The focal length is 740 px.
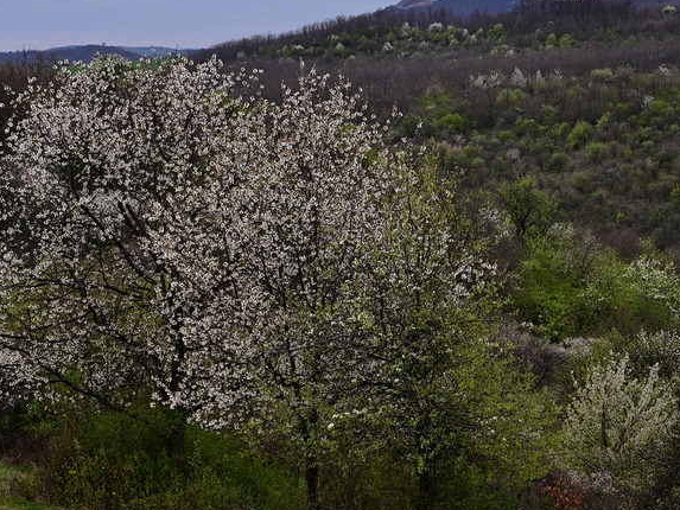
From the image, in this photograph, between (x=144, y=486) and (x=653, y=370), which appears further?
(x=653, y=370)

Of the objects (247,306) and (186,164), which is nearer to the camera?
(247,306)

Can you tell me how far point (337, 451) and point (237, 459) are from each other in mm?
5460

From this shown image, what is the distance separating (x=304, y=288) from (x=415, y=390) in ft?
15.2

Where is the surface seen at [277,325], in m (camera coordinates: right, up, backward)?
(-1.46, -1.66, -18.01)

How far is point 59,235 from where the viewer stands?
21.5 meters

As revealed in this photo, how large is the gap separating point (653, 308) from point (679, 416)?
27.0 meters

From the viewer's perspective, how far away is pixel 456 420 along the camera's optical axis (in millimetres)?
15372

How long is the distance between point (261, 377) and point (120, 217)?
6.57 m

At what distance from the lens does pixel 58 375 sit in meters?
21.5

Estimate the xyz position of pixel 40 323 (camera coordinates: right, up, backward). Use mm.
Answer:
(-8700, -1964, -22934)

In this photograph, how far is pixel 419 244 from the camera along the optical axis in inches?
663

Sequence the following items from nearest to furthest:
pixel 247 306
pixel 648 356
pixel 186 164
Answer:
pixel 247 306, pixel 186 164, pixel 648 356

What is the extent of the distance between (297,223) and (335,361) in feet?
13.0

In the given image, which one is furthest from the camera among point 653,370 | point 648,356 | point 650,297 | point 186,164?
point 650,297

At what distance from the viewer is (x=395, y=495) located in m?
17.8

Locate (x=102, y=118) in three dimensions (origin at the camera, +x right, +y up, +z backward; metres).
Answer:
(-6.76, 3.95, -21.92)

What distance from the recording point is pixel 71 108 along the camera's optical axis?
69.6 ft

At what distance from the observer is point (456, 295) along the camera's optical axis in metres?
17.4

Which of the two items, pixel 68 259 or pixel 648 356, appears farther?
pixel 648 356

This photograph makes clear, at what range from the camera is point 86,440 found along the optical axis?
2102 cm

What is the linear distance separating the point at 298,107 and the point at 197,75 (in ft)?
11.2

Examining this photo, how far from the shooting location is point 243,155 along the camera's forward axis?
69.5ft
